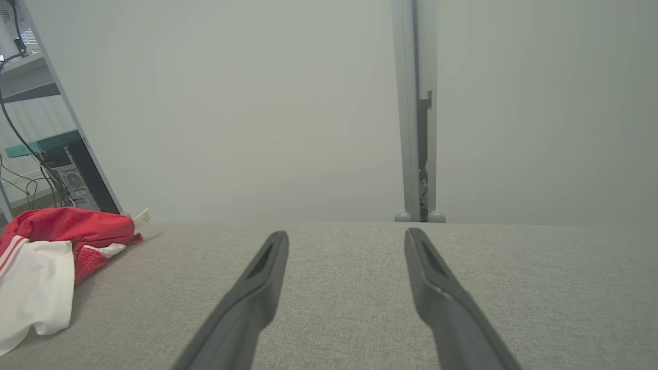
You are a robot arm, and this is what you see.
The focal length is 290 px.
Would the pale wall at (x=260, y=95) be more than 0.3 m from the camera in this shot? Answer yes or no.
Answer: Yes
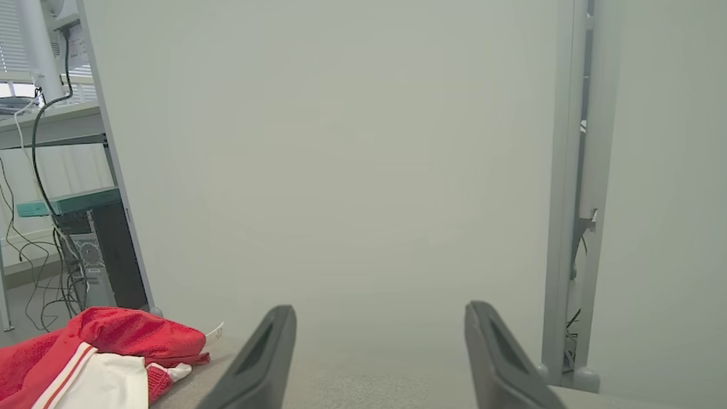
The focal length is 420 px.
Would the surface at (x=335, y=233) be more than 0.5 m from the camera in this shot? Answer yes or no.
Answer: Yes
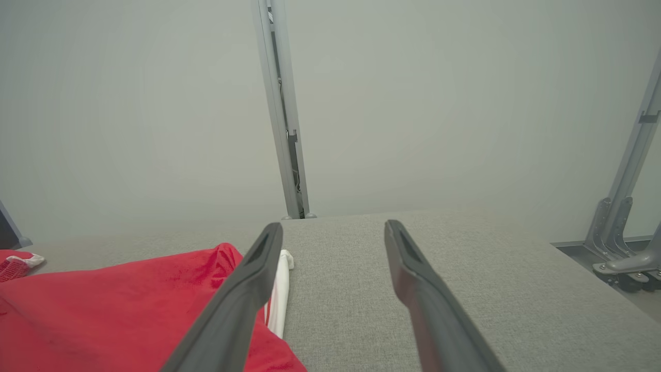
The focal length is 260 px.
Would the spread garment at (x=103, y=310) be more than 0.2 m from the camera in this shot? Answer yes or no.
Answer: Yes
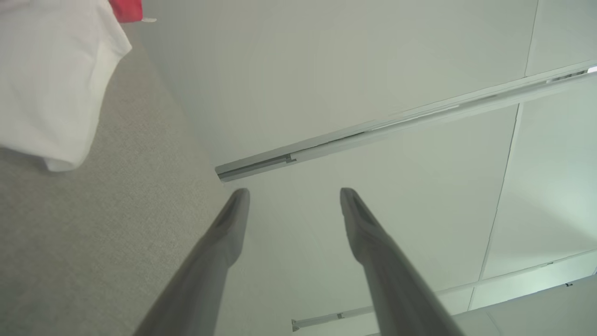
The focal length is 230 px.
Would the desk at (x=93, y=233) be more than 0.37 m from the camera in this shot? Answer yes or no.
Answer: No
